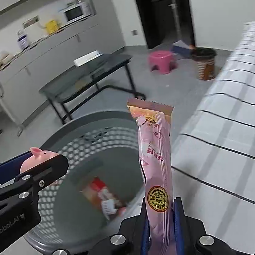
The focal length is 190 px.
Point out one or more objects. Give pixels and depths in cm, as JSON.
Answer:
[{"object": "pink wrapper", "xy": [155, 167], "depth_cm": 11.4}]

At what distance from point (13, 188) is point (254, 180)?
0.640 feet

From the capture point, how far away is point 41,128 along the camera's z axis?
1.985 m

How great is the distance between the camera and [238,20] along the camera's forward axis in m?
1.639

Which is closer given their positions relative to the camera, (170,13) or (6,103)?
(6,103)

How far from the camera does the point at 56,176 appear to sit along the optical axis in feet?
0.469

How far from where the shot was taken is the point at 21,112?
2112 millimetres

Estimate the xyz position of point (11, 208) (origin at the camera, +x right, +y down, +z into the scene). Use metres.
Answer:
(-0.063, 0.038, 0.078)

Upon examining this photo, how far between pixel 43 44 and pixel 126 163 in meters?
2.311

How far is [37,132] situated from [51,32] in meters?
1.420

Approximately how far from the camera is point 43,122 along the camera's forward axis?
206.5 centimetres

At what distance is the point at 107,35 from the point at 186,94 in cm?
186.7

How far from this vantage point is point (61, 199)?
36.1cm

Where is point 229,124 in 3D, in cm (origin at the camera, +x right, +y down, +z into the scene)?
(11.9, -0.8, 19.9)

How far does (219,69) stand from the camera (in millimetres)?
1738

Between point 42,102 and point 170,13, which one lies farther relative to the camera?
point 170,13

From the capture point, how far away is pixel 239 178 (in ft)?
0.478

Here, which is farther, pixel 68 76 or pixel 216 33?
pixel 216 33
